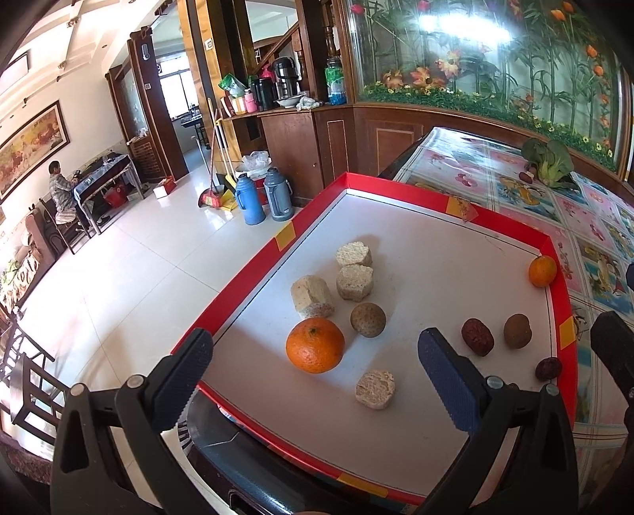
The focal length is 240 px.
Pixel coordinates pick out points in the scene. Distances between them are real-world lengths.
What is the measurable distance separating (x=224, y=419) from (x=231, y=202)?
2030 mm

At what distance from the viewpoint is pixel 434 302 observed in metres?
0.165

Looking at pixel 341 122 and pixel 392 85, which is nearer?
pixel 392 85

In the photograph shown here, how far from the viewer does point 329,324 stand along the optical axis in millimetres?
131

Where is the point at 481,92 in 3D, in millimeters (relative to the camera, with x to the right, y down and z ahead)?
(866, -875, 806)

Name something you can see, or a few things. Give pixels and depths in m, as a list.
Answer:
- brown fruit [367,320]: 0.142 m

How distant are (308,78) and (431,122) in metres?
0.765

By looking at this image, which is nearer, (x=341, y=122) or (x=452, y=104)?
(x=452, y=104)

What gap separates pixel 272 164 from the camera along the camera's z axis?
1.617 metres

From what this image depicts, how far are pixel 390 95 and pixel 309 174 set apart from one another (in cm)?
71.9

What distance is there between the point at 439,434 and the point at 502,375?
6.1 cm

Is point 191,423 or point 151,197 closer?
point 191,423

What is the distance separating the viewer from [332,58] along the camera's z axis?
101.4 centimetres

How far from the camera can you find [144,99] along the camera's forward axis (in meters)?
2.050

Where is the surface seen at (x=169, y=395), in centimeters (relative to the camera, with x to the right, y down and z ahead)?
(-4.8, 4.5, 6.2)

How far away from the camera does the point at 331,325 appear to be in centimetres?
13.1

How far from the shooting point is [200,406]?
5.11 inches

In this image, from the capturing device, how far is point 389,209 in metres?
0.253
